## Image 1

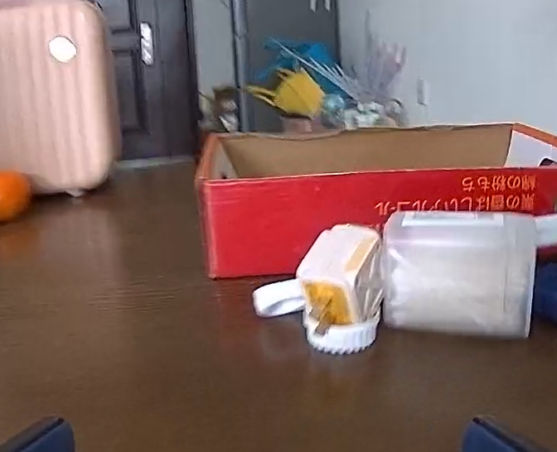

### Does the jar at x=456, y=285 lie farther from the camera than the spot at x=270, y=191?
no

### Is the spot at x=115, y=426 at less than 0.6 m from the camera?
yes

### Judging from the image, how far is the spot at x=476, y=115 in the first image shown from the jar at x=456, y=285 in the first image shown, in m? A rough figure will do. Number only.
1.49

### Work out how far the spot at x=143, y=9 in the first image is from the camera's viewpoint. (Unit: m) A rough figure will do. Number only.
4.56

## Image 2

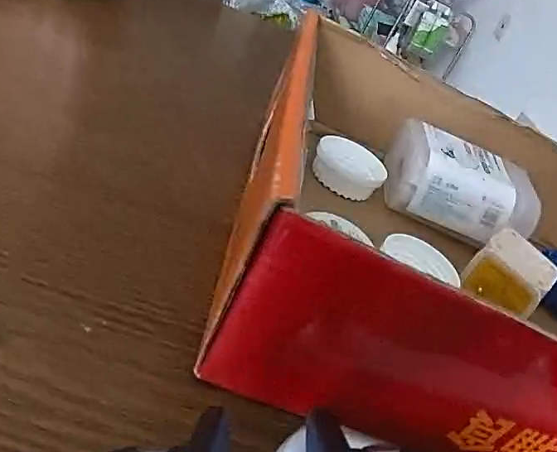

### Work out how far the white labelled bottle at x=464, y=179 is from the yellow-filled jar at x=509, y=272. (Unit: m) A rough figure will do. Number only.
0.06

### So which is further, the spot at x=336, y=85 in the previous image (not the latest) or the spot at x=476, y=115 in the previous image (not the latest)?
spot at x=336, y=85 in the previous image (not the latest)

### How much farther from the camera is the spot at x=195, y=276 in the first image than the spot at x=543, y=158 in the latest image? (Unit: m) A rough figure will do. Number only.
0.07

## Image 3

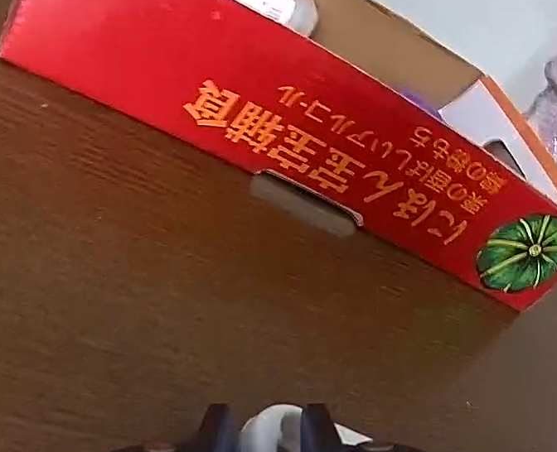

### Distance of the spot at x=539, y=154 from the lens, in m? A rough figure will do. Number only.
0.40

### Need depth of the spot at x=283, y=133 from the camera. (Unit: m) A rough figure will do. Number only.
0.27

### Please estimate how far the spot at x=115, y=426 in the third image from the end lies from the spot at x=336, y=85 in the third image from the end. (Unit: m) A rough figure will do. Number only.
2.48

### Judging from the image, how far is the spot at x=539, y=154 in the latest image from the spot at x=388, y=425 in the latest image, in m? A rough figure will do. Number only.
0.26

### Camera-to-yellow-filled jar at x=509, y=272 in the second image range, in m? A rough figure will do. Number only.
0.27

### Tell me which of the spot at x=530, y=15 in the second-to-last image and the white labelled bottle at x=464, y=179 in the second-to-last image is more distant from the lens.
spot at x=530, y=15 in the second-to-last image

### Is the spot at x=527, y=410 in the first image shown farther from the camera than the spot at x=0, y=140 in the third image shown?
yes

